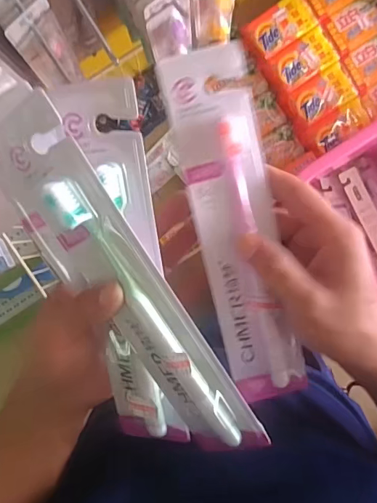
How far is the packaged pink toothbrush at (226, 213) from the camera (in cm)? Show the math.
Edge pixels: (197, 49), (269, 397)
Actual span parallel to the image plane: about 23.3 cm
Apparent span = sqrt((269 - 197)^2 + (397 - 49)^2) = 355 px
Focal length: about 440 px
Distance from the camera = focal length * actual span / apparent span = 440 * 23.3 / 355 = 28.9 cm
